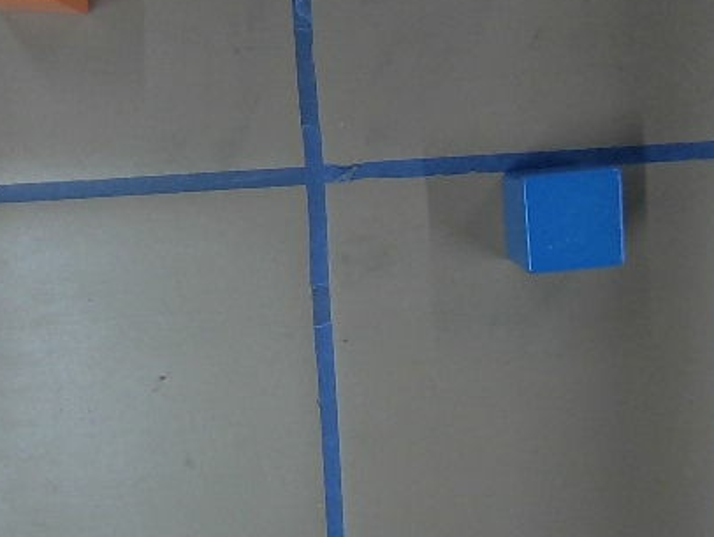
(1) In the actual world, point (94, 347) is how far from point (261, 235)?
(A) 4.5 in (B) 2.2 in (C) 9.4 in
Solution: A
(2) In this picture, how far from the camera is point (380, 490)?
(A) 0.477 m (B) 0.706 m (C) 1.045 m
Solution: A
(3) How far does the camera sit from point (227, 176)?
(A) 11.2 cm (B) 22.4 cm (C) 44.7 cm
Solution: C
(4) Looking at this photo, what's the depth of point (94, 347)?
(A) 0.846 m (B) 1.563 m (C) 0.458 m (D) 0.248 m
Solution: C
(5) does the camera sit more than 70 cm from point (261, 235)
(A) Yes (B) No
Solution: B
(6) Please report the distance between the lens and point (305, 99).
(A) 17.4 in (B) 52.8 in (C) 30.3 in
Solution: A
